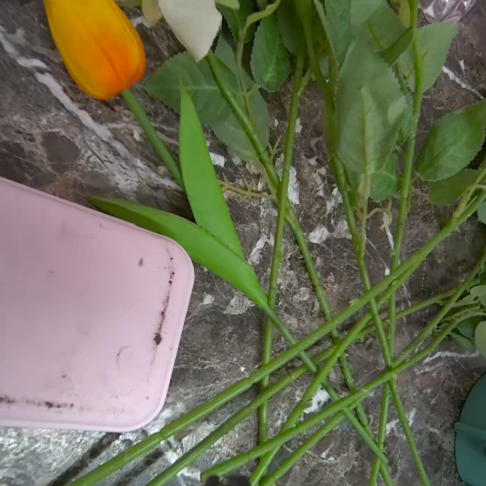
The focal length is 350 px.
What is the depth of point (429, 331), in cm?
29.3
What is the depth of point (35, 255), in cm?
14.3
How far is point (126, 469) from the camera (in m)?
0.20
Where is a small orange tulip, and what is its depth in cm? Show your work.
Pixel: (94, 34)
Opposite edges: (59, 51), (128, 19)
Apparent size = √((128 − 59)² + (51 − 19)²) = 76 px
Actual size ≈ 3.2 cm
Depth = focal length × actual size ÷ apparent size = 350 × 3.2 ÷ 76 = 14.7 cm
